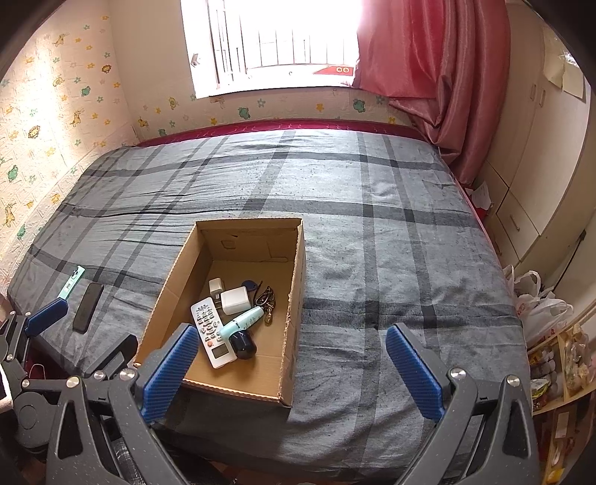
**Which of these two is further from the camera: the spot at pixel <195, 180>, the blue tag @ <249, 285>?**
the spot at pixel <195, 180>

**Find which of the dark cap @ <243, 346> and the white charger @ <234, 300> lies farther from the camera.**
the white charger

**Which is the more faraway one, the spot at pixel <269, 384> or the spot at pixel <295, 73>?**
the spot at pixel <295, 73>

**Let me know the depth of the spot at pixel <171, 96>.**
about 1101 millimetres

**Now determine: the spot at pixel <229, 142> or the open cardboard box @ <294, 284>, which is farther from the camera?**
the spot at pixel <229, 142>

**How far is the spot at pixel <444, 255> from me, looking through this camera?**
about 449 millimetres

